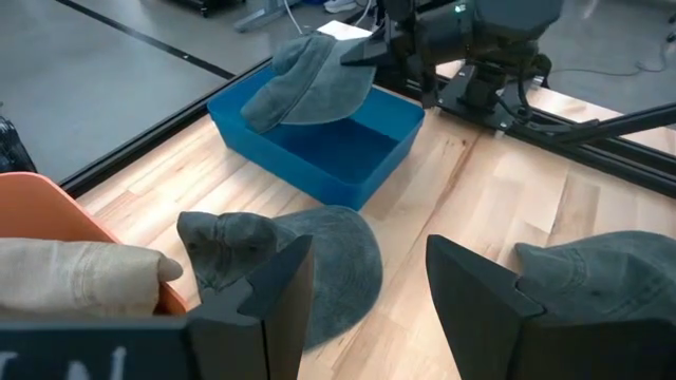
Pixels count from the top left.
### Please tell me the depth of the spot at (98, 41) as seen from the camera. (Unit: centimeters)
I'd estimate 254.9 centimeters.

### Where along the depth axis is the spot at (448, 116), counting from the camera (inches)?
23.1 inches from the camera.

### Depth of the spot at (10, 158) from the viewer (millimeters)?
Approximately 1017 millimeters.

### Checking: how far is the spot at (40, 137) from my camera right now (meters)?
The depth is 1.827 meters.

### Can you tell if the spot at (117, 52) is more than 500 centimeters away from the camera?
no

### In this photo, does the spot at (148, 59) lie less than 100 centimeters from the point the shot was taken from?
no

